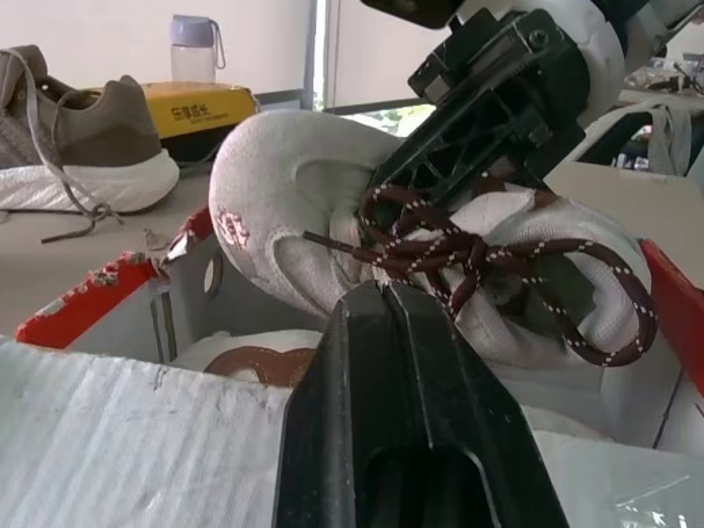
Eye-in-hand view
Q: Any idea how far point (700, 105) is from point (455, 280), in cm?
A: 115.2 centimeters
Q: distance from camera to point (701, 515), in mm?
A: 88 millimeters
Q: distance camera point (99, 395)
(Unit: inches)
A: 3.6 inches
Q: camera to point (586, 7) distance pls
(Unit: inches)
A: 7.4 inches
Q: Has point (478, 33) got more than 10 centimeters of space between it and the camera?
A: yes
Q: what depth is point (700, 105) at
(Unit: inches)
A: 41.3 inches
